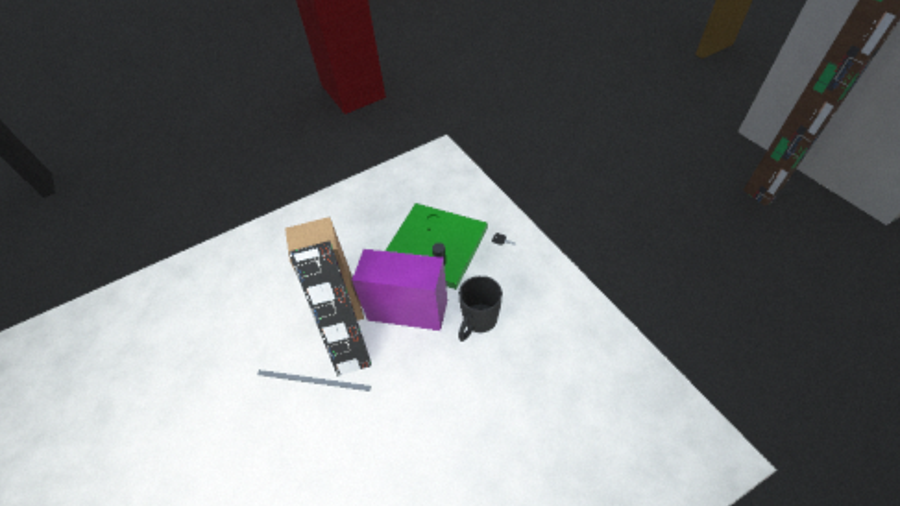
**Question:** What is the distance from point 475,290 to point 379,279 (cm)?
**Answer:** 18

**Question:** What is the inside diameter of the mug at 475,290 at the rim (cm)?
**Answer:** 7

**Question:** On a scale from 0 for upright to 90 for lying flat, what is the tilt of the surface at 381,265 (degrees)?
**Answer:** 90

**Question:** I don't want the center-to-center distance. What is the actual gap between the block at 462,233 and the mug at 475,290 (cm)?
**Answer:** 4

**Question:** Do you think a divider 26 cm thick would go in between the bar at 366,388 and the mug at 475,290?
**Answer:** No

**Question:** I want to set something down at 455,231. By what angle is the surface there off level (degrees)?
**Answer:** 0

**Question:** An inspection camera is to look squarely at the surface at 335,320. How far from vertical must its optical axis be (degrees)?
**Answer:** 67

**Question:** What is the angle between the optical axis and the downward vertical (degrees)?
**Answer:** 39

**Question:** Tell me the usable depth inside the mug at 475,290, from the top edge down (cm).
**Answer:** 8

